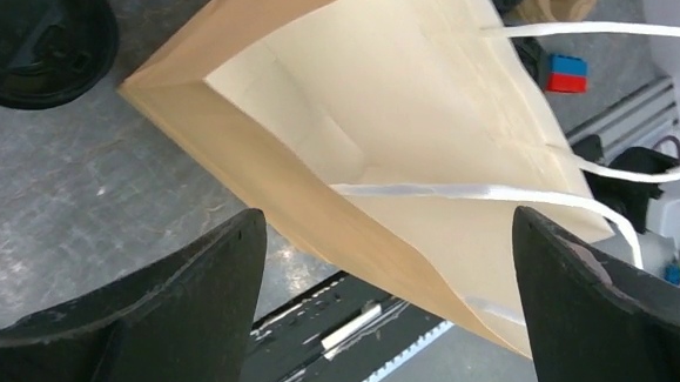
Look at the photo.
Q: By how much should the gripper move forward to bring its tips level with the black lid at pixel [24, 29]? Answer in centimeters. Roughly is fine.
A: 17 centimeters forward.
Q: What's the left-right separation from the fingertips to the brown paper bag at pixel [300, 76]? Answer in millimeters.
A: That's 77 millimeters left.
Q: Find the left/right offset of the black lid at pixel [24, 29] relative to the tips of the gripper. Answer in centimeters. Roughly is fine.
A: 22 centimeters left.
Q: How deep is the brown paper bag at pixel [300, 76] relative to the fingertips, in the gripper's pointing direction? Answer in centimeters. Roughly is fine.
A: About 25 centimeters.
